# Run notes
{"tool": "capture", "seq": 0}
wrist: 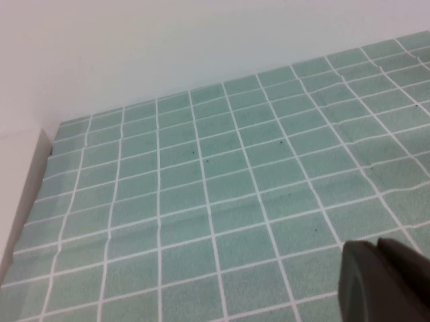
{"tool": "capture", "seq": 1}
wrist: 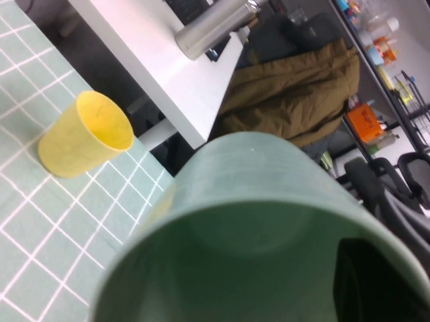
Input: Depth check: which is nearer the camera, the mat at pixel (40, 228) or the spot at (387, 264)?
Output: The spot at (387, 264)
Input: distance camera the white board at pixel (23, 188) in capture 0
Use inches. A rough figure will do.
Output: 19 inches
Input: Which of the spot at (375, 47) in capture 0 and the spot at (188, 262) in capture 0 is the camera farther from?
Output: The spot at (375, 47) in capture 0
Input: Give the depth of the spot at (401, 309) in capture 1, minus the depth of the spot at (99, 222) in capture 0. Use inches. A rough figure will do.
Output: -13 inches
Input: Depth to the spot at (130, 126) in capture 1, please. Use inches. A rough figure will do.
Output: 18 inches
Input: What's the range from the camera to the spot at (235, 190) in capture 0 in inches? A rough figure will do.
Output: 16 inches
